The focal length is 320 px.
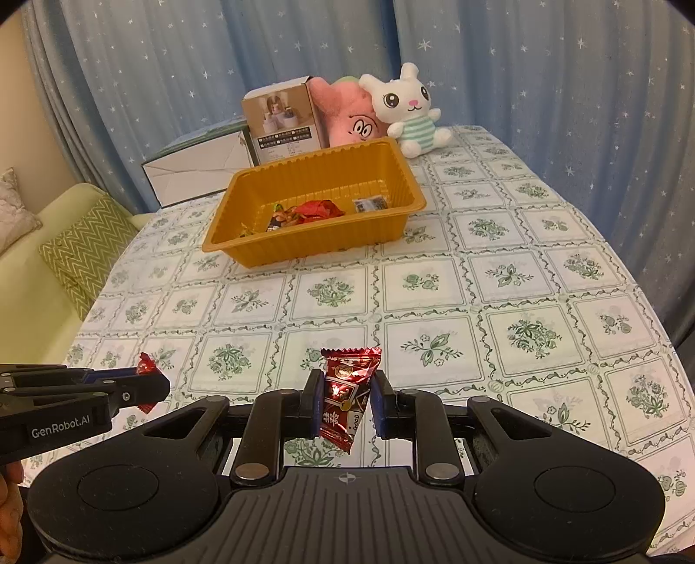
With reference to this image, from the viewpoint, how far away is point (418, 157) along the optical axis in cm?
56.9

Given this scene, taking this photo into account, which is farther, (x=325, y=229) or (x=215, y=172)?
(x=215, y=172)

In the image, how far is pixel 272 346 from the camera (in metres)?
0.32

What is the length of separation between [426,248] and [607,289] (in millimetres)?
228

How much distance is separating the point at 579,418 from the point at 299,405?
23.8 centimetres

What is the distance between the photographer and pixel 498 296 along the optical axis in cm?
30.9

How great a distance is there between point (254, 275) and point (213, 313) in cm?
7.4

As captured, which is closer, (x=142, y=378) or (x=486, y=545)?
(x=486, y=545)

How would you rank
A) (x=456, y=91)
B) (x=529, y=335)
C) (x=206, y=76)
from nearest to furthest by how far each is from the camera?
1. (x=529, y=335)
2. (x=456, y=91)
3. (x=206, y=76)

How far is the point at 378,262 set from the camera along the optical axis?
380 millimetres

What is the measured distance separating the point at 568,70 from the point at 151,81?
50.80 inches

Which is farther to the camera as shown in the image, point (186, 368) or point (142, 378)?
point (186, 368)

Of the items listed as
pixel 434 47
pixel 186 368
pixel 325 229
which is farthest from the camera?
pixel 434 47

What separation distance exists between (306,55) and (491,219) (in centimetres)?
69.8

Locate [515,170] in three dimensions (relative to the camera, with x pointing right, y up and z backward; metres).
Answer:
(0.292, 0.224, -0.474)

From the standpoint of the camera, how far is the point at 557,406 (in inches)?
8.47

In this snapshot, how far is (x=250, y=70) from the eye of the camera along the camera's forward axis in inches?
30.51

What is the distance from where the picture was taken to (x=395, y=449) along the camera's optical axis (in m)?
0.23

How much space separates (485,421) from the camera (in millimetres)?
74

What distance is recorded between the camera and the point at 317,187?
0.51 metres

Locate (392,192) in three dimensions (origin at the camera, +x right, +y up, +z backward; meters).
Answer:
(0.067, 0.157, -0.453)

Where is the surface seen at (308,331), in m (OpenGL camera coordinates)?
(-0.039, -0.031, -0.328)

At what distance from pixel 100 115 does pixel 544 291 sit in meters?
1.59
